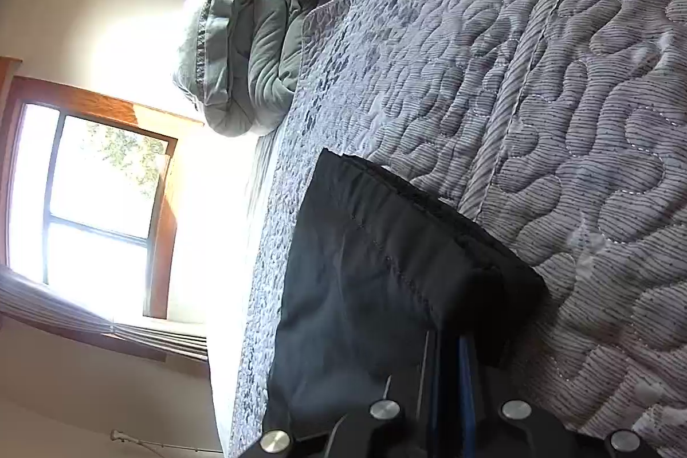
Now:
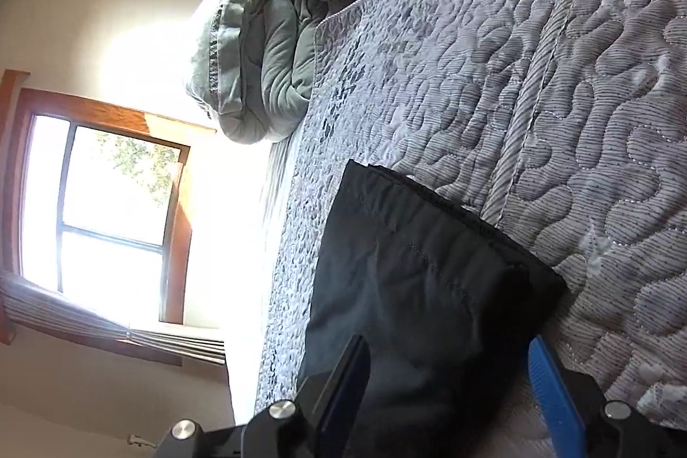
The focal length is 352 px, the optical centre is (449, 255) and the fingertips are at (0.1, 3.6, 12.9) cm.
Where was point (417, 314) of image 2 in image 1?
[380, 319]
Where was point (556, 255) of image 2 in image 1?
[540, 253]
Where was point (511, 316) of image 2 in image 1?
[482, 322]
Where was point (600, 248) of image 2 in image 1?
[592, 246]
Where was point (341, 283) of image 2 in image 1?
[310, 281]
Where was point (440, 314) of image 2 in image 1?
[402, 320]
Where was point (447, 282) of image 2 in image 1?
[409, 284]
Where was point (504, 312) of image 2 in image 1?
[475, 319]
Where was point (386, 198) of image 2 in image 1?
[355, 188]
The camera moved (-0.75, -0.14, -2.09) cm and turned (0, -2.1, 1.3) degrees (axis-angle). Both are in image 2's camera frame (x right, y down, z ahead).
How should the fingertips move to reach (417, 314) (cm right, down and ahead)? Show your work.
Match in image 1: (380, 319)
Lens distortion: small
With the camera's turn undone = (380, 319) rotated by (0, 2.1, -1.3) degrees = (395, 320)
Parallax in x = 395 - 417 = -22 px
Pixels from centre = 395 - 449 = -54 px
Depth = (focal length * move right - pixels from centre * move ahead) / parallax = (352 * (-0.75) - (-54) * (-2.09)) / (-22) = (-264 - 112.86) / (-22) = -376.86 / (-22) = 17.1 cm
Right of the camera = (x - centre x) * depth / focal length = (417 - 449) * 17.1 / 352 = -1.6 cm
Down from the camera = (y - centre y) * depth / focal length = (314 - 255) * 17.1 / 352 = 2.9 cm
From the fingertips = (right, down, depth) - fingertips = (-1.6, 2.9, 17.1) - (0.1, 3.6, 12.9) = (-1.7, -0.7, 4.2) cm
Would the fingertips close on that exact spot? no
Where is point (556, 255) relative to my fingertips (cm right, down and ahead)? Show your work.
Match in image 1: (540, 253)
Lens distortion: small
With the camera's turn undone = (540, 253) rotated by (0, 2.1, -1.3) degrees = (554, 251)
Parallax in y = 251 - 255 = -4 px, too small to triangulate
Depth: about 16.1 cm
Right of the camera: about 5.1 cm
Down from the camera: about 0.0 cm
From the fingertips = (right, down, depth) - fingertips = (5.1, 0.0, 16.1) - (0.1, 3.6, 12.9) = (5.0, -3.6, 3.2) cm
Would the fingertips close on that exact spot? no
